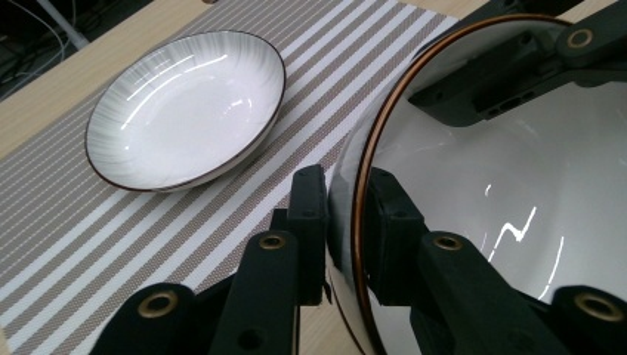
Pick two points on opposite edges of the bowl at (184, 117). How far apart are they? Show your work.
Real size ≈ 17.7 cm
Edges: (94, 170), (279, 55)
Size in pixels = √((279 - 94)² + (170 - 55)²) = 218 px
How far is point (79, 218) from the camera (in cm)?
26.7
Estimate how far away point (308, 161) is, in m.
0.254
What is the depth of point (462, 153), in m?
0.136
